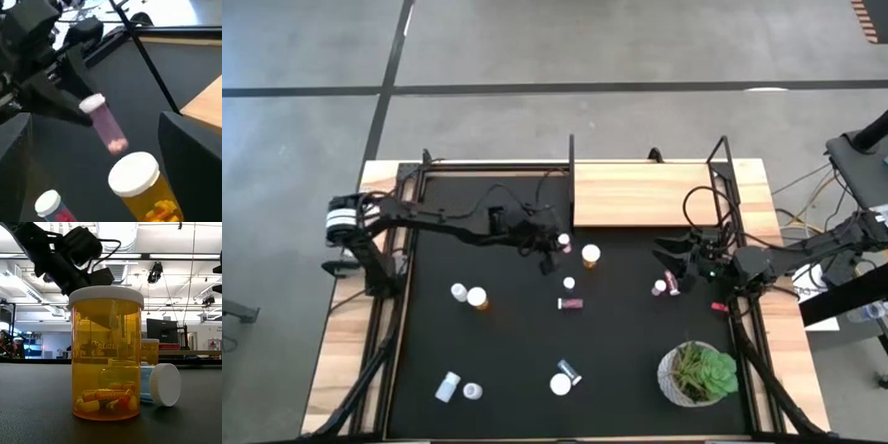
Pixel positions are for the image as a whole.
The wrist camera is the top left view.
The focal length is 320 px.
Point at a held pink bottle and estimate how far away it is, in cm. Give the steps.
Pixel: (105, 125)
Edges: (88, 97), (124, 149)
Apparent size = √((124 - 88)² + (149 - 97)²) = 63 px
Physical size ≈ 6.2 cm
Depth = focal length · physical size / apparent size = 320 · 6.2 / 63 = 31.5 cm
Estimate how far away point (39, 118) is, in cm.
66.2
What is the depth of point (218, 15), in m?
2.702
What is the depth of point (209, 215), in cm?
7.7
